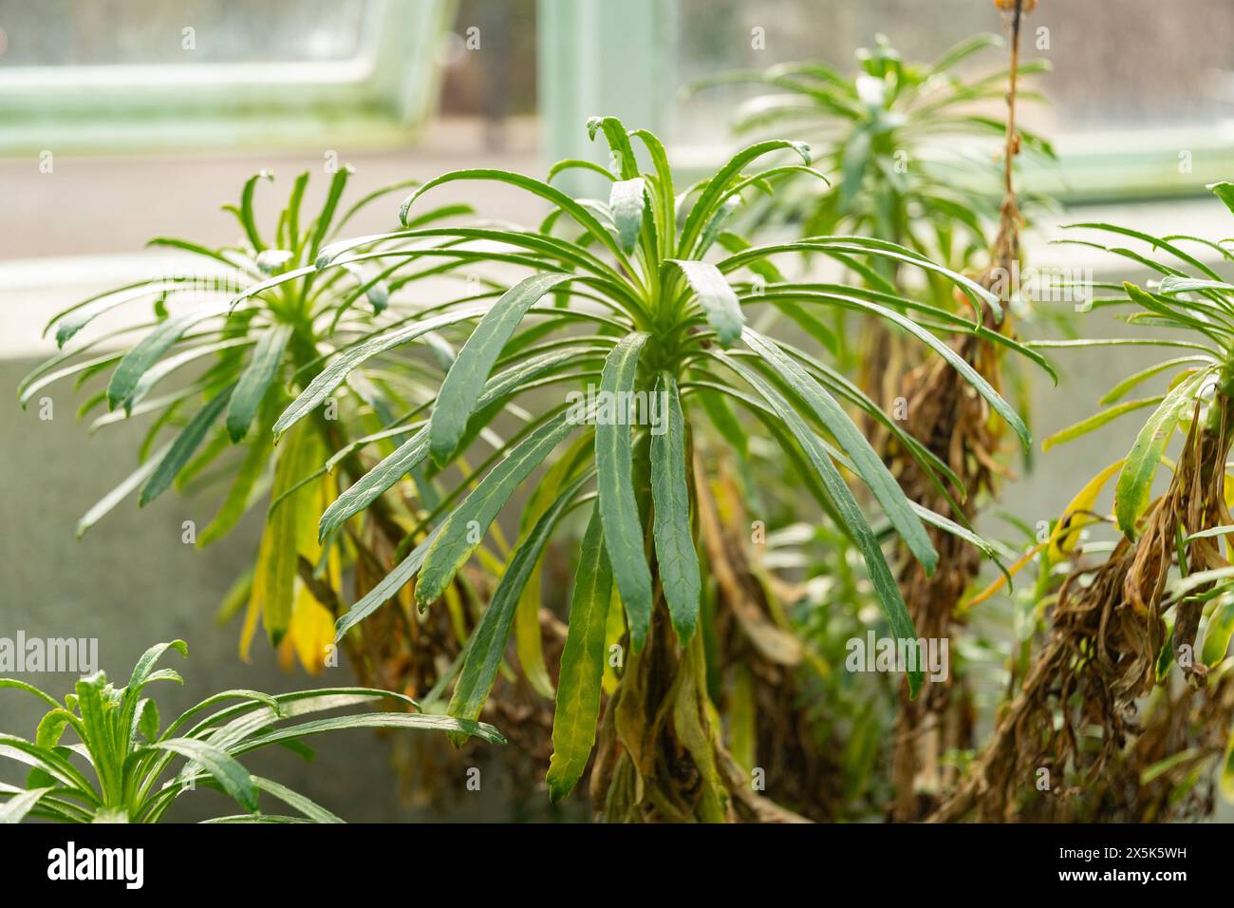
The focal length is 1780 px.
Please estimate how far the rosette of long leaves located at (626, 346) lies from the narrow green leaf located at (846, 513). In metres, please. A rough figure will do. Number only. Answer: 0.11
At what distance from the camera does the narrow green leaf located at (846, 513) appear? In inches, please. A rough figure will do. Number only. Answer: 29
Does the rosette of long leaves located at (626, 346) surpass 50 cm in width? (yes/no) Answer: No.
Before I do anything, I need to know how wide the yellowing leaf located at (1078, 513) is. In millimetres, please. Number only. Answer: 15
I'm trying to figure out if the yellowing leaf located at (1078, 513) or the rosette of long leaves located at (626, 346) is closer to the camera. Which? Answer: rosette of long leaves
